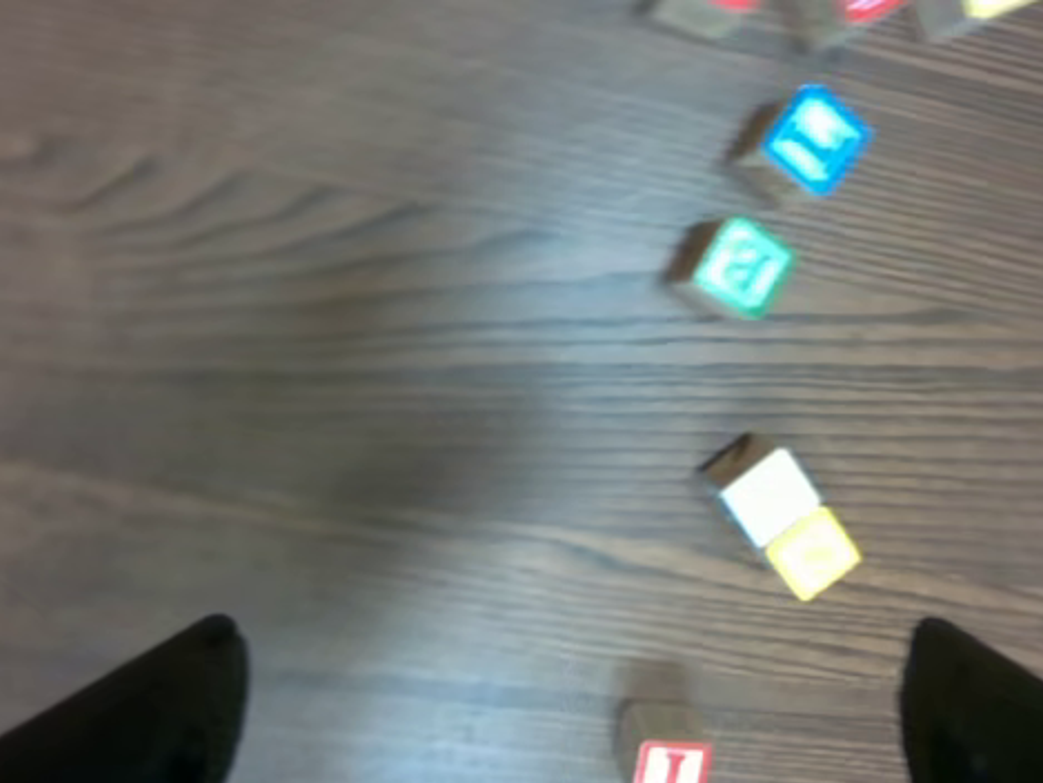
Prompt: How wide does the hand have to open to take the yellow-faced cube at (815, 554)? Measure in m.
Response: Approx. 0.030 m.

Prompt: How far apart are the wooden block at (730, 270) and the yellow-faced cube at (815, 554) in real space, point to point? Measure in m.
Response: Approx. 0.118 m.

